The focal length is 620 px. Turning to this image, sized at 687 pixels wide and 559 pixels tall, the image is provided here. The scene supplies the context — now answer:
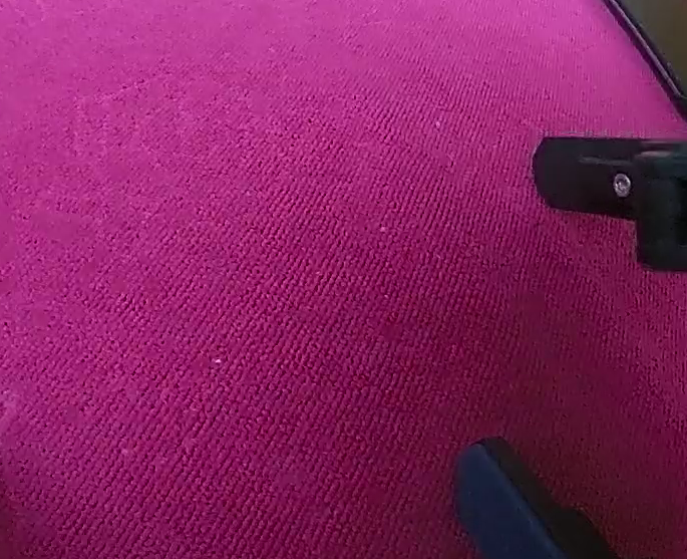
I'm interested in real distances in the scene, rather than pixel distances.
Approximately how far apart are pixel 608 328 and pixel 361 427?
70 mm

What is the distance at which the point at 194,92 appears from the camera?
0.165m

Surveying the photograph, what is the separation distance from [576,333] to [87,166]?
4.96 inches

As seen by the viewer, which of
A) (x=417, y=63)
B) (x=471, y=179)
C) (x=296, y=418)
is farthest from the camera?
(x=417, y=63)

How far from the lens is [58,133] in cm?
14.7

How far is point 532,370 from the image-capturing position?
13.1cm

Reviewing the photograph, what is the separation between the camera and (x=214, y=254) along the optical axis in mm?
134

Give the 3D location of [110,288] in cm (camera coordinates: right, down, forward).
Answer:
(-4.9, 0.2, 12.3)

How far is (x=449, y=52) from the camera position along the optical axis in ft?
0.666

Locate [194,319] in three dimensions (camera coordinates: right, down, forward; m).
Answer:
(-0.030, 0.008, 0.123)

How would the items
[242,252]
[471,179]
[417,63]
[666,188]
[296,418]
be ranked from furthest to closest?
[417,63]
[471,179]
[242,252]
[296,418]
[666,188]

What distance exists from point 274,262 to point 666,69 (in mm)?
195

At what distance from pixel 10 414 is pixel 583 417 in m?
0.118

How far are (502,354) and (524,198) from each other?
52 mm

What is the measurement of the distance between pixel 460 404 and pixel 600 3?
23.3cm

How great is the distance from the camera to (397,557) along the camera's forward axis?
0.334 feet

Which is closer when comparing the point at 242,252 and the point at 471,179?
the point at 242,252

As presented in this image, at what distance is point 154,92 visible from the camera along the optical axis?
0.163m

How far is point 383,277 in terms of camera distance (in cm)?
13.9

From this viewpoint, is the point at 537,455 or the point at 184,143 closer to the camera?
the point at 537,455

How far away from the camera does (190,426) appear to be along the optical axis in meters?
0.109

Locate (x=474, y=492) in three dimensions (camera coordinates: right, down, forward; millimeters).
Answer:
(24, 37, 103)
